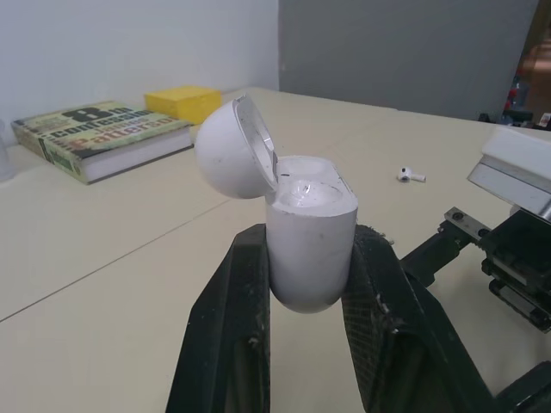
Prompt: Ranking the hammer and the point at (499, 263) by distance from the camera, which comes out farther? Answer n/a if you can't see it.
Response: n/a

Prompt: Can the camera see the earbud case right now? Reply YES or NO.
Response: YES

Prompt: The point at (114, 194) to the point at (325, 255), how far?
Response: 361 millimetres

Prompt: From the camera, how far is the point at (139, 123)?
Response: 491 millimetres

